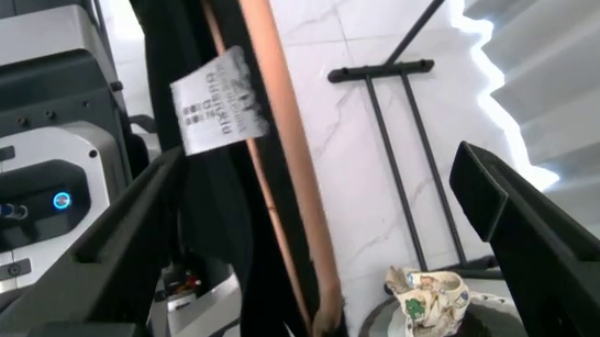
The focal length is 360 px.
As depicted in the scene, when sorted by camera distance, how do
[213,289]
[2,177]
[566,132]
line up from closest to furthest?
[2,177], [213,289], [566,132]

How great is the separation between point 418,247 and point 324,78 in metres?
0.644

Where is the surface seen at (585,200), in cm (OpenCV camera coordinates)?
(88.0, 9.9, 109.7)

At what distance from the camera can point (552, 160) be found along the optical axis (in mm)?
1198

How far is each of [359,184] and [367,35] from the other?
56.2 centimetres

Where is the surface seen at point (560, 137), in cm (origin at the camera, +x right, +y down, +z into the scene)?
(85.2, -10.1, 115.8)

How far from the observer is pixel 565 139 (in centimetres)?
114.8

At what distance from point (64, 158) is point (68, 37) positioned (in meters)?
0.121

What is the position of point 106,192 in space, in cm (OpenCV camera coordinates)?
(-17.8, 2.2, 32.3)

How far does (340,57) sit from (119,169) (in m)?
1.050

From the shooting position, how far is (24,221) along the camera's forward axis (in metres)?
0.325

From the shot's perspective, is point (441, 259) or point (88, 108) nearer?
point (88, 108)

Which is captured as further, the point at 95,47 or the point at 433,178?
the point at 433,178

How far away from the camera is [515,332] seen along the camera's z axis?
0.862 metres

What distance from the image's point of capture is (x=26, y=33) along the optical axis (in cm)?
33.9

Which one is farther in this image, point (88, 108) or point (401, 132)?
point (401, 132)

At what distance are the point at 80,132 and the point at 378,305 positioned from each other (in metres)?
0.982

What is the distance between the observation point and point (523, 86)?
48.64 inches

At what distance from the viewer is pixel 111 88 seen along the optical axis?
0.367 metres

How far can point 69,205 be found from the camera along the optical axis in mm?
327

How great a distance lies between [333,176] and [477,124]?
1.883 ft

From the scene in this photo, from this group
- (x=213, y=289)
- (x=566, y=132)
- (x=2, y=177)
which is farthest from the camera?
(x=566, y=132)

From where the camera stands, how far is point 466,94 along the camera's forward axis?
4.282 feet
